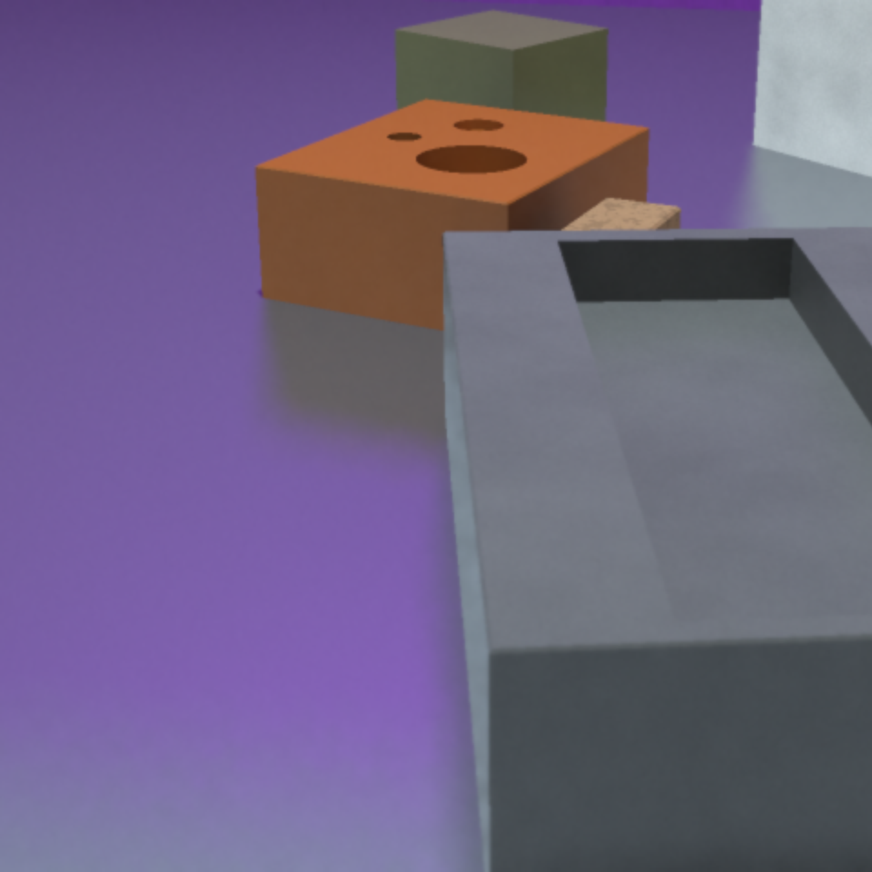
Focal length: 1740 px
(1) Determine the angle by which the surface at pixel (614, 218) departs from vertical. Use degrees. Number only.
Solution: 90
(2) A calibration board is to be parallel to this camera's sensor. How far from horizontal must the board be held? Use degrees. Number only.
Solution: 66
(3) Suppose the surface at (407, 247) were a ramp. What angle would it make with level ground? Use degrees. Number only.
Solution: 90
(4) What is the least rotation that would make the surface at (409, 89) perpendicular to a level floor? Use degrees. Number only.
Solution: 0
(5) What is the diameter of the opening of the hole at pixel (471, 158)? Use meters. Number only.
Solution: 0.03
